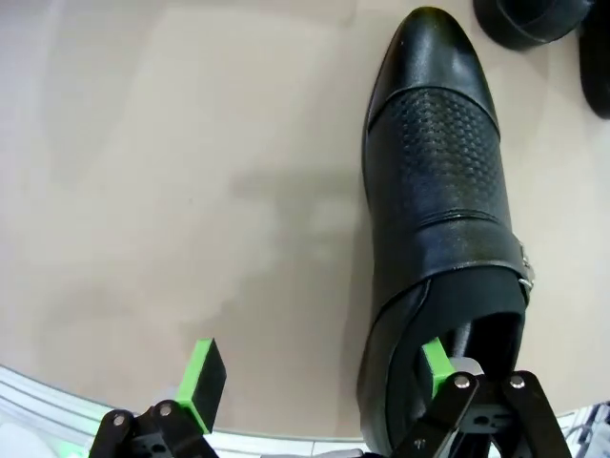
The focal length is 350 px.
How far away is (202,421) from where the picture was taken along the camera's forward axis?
4.02 inches

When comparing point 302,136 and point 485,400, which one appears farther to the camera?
point 302,136

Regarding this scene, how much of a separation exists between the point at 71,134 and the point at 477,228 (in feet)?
0.77

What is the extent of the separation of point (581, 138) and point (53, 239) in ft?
1.35

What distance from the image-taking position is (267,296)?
8.02 inches

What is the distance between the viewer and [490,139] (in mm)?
158

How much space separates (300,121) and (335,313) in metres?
0.12

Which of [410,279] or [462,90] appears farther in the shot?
[462,90]

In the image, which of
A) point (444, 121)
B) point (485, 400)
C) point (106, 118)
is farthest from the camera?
point (106, 118)

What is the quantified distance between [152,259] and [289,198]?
90mm

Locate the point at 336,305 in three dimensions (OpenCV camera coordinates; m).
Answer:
(0.018, 0.044, 0.210)

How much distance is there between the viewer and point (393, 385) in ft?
0.42

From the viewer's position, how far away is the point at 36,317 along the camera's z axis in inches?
7.30

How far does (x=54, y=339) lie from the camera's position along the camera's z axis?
0.619 ft

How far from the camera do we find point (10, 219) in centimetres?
17.6

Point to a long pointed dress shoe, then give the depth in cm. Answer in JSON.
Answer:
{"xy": [434, 191], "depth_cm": 14.4}

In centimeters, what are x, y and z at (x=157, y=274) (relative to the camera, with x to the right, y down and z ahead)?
(-9.0, 2.4, 19.4)

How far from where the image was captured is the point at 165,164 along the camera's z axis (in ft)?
0.62
